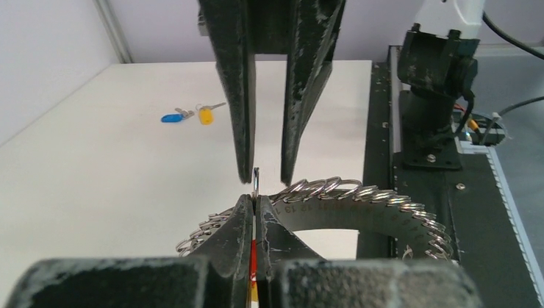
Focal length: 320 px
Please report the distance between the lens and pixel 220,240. about 8.9 cm
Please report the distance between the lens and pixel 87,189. about 48.7 cm
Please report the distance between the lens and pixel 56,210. about 45.7 cm
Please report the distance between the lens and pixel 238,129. about 14.2 cm
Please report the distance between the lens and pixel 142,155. about 53.9 cm
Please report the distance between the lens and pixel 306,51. about 12.9 cm
